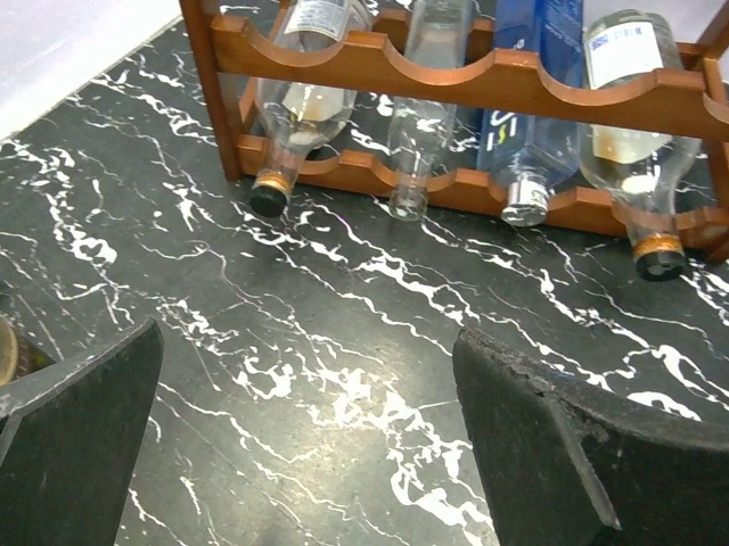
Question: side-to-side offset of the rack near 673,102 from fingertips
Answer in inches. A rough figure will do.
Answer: 9 inches to the right

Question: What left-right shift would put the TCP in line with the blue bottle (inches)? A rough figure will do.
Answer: 7 inches to the right

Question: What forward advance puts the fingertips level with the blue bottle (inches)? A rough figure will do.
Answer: approx. 9 inches

